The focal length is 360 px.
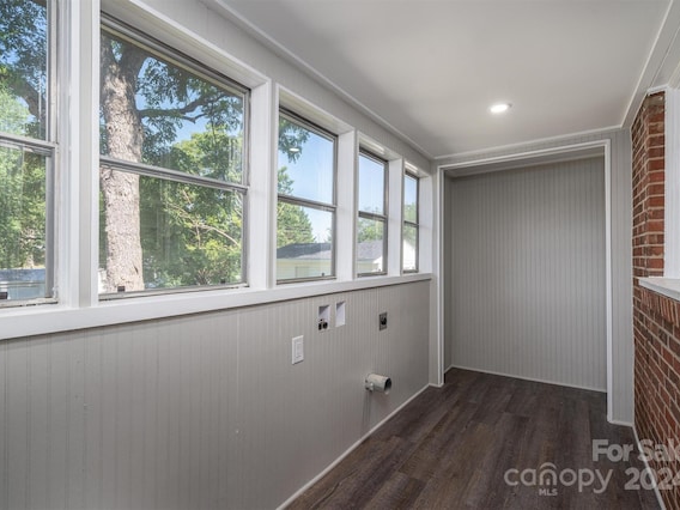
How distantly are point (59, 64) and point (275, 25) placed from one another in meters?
0.95

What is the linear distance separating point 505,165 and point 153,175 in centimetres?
364

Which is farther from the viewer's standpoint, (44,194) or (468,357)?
(468,357)

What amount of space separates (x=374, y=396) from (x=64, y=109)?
2626mm

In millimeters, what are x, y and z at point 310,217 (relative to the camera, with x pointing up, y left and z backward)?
(252, 198, -2409)

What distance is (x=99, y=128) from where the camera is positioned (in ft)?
4.29

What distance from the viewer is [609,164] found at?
10.0ft

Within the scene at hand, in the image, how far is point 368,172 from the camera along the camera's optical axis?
10.1 ft

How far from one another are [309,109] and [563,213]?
309cm

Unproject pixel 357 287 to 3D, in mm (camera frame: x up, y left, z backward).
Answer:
(-237, -123, -2601)

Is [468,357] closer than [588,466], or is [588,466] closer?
[588,466]

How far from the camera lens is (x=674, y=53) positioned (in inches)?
75.8

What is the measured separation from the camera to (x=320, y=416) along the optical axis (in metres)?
2.27

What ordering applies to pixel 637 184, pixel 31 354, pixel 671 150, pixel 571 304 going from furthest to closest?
pixel 571 304 → pixel 637 184 → pixel 671 150 → pixel 31 354

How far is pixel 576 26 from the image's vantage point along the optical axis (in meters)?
1.73

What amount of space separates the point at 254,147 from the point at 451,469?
2.34 m

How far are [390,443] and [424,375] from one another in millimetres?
1235

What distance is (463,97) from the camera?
250 cm

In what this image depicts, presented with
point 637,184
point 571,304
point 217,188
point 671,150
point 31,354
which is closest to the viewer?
point 31,354

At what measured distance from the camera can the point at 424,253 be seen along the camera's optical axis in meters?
3.93

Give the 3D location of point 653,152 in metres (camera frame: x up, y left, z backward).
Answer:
(0.65, -1.99, -2.34)

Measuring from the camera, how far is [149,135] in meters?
1.48
